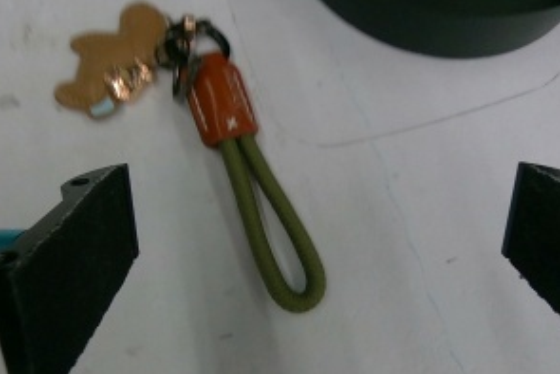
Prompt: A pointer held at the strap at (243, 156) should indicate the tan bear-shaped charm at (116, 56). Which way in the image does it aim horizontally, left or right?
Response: Left

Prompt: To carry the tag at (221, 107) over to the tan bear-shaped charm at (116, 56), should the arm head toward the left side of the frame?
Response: Yes

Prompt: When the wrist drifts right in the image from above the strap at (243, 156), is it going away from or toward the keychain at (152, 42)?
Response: Away from

